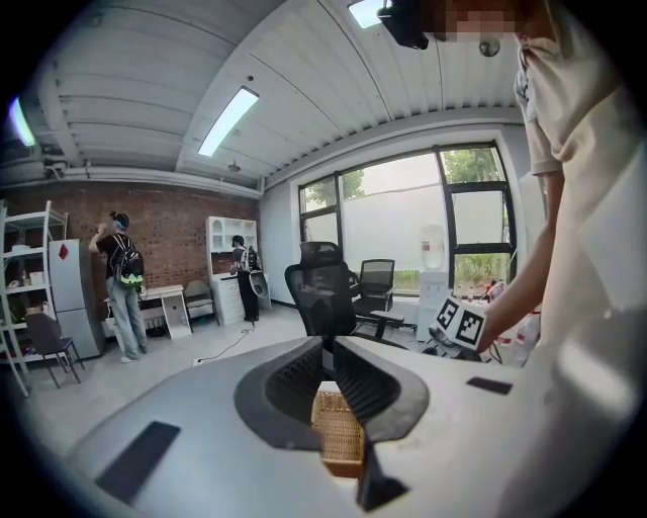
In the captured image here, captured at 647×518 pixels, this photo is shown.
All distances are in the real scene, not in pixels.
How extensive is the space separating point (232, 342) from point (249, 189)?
2.862 m

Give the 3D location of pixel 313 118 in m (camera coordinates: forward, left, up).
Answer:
(1.584, 0.146, 1.874)

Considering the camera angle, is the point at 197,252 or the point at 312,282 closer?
the point at 312,282

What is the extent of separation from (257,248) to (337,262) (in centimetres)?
266.1

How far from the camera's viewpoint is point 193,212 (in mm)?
2297

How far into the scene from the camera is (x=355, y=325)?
45.14 inches

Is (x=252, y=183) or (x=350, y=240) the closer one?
(x=350, y=240)

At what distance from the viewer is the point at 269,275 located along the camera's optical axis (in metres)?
3.436

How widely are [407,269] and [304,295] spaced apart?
5.929ft

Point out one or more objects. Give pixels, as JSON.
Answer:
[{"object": "box", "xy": [338, 433]}]

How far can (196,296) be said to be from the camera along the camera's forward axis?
2228 mm

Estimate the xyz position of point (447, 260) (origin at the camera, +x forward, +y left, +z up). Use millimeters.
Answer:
(1694, -1619, -8)

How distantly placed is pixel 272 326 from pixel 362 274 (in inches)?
65.15

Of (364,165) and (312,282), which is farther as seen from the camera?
(364,165)

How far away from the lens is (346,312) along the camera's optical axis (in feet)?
3.636

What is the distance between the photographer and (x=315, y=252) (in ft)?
3.369

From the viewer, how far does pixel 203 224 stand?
2.471 meters

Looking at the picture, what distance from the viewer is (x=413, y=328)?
1799 mm
